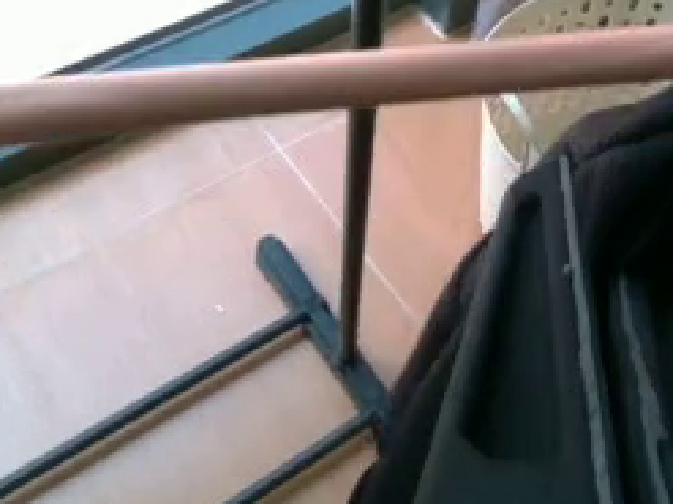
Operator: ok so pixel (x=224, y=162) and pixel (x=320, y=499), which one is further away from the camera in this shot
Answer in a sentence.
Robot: Pixel (x=224, y=162) is further away.
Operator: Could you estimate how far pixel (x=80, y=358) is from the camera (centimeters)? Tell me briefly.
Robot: Roughly 122 centimetres from the viewpoint.
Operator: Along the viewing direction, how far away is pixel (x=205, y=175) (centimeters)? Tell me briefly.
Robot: Roughly 136 centimetres.
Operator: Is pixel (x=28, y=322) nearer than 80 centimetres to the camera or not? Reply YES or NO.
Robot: NO
